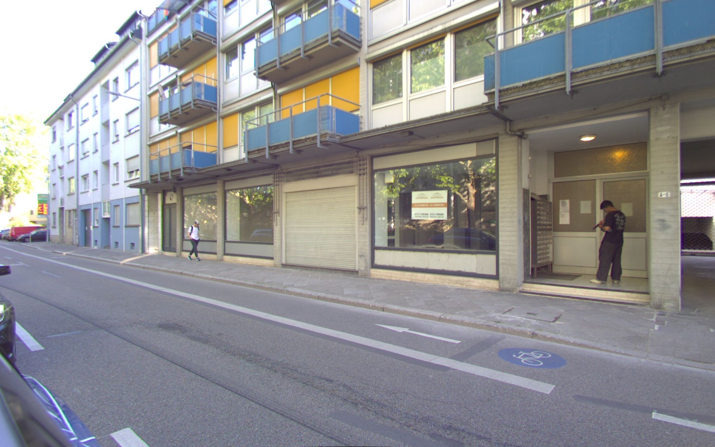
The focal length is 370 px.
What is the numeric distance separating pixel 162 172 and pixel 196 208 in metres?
2.95

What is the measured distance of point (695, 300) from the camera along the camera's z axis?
6.49 meters

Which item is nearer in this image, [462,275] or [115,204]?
[462,275]

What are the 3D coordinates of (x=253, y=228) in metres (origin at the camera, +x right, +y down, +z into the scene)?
(-5.68, 0.37, 21.54)

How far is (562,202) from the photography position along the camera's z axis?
9.41 metres

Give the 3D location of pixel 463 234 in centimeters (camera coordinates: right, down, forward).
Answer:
(447, 49, 1487)

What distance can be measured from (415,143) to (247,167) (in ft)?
22.2

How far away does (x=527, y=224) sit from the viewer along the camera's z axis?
26.3ft

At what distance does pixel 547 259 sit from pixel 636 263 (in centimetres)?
180

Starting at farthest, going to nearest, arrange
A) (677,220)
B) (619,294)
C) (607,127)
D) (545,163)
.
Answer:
(545,163) > (607,127) > (619,294) > (677,220)

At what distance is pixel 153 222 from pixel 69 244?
63.0 feet

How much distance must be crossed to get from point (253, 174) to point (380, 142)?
6.38 metres

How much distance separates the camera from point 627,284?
8214 millimetres

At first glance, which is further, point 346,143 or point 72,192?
point 72,192

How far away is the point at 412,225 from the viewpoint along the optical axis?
19527 mm

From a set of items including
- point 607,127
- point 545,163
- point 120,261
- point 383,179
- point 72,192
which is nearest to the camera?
point 607,127

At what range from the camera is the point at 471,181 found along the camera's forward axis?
1525 cm

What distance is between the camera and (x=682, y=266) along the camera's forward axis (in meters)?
6.06

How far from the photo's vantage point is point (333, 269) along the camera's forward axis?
449 inches

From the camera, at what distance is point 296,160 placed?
1228 centimetres

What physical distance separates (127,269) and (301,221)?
27.7ft

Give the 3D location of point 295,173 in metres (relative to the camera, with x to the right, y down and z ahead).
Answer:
(-1.94, -1.61, 12.67)

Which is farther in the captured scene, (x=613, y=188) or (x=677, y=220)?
(x=613, y=188)
